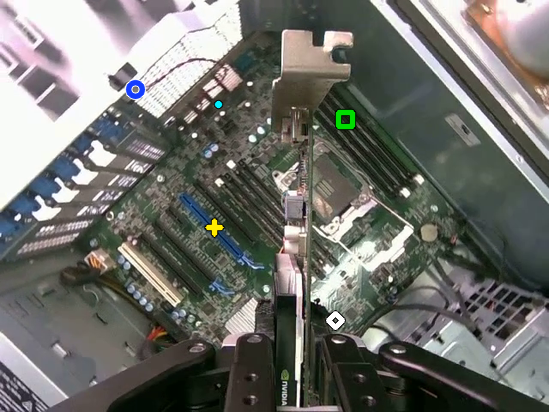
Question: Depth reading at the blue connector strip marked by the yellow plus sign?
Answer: 14.0 in

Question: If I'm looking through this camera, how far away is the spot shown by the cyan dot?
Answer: 14.1 in

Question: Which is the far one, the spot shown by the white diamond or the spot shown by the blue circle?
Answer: the spot shown by the white diamond

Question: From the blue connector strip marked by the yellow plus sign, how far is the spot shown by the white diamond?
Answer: 6.6 in

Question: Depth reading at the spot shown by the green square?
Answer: 14.2 in

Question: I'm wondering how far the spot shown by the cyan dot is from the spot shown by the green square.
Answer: 5.4 in

